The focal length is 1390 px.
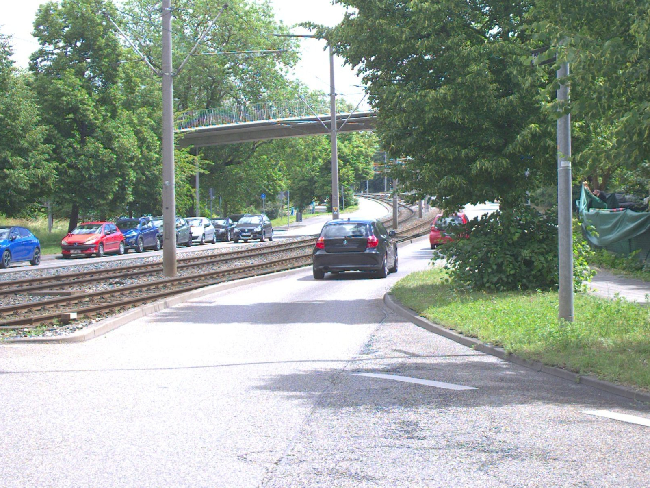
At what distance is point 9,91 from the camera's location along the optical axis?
54.8m

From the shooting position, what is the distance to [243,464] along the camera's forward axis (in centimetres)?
862

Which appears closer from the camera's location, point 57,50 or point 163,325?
point 163,325

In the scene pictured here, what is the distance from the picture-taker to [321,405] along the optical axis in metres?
11.1

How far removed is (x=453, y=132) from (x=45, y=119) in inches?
1426

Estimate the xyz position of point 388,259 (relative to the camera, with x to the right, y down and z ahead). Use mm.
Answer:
(1436, 357, 31603)

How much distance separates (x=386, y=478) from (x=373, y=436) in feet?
4.96

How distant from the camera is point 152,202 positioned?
77.5 metres

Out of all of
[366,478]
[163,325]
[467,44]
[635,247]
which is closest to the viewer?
[366,478]

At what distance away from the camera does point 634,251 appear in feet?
95.9

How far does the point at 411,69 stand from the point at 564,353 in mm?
8910

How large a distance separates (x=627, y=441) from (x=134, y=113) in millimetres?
59170

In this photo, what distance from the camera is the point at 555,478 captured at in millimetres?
8182

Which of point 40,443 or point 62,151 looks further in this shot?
point 62,151

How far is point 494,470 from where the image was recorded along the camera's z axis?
8465 millimetres

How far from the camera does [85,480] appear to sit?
8075mm

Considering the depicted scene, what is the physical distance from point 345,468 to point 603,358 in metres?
5.52

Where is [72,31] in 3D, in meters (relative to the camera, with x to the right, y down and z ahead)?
(-11.84, -9.87, 65.16)

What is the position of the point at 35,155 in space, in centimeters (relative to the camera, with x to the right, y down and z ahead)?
(-1183, -358, 5700)

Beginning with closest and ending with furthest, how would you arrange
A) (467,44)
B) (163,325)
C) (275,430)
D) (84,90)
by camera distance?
(275,430), (163,325), (467,44), (84,90)

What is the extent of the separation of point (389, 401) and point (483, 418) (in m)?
1.00

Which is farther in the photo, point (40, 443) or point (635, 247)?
point (635, 247)

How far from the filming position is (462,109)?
21.3 metres
